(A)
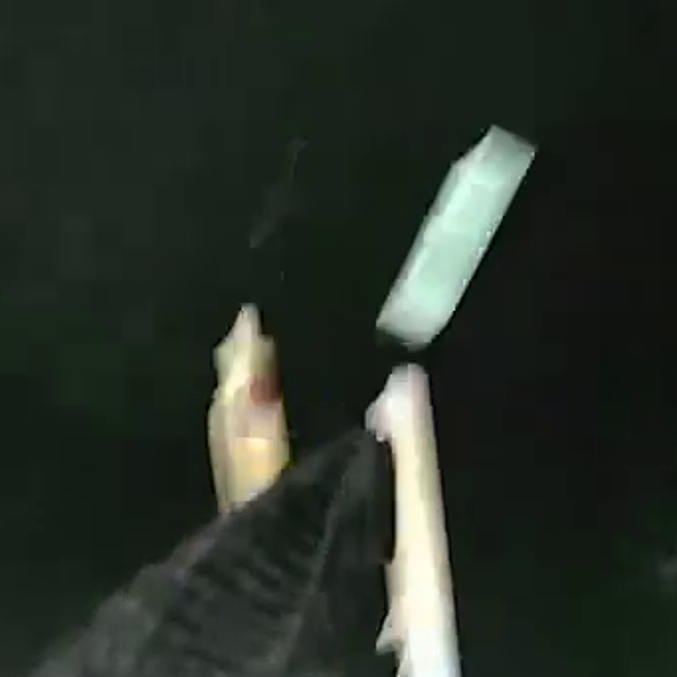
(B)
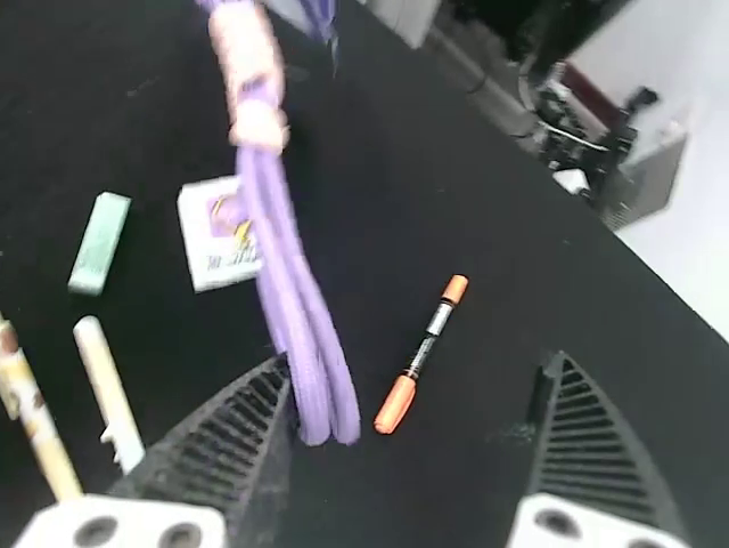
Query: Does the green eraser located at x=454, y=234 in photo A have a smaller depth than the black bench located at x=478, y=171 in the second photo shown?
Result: Yes.
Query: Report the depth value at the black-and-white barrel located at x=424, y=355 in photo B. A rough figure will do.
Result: 14 inches.
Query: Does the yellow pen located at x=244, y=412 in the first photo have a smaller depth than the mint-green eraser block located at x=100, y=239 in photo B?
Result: Yes.
